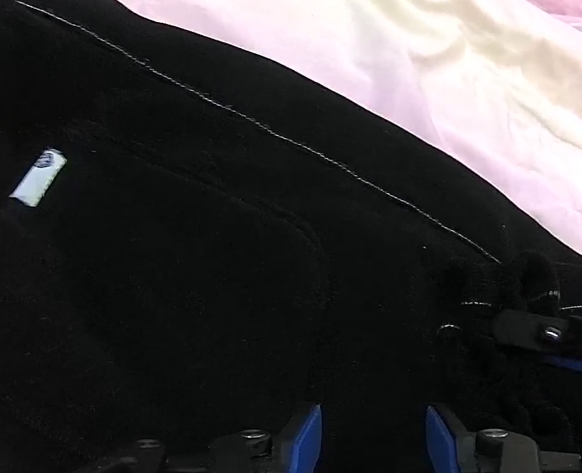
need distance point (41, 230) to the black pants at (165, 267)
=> 54 mm
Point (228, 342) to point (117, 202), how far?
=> 72 mm
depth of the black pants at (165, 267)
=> 184 mm
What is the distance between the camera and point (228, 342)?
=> 185 mm
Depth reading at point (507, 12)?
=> 433 mm
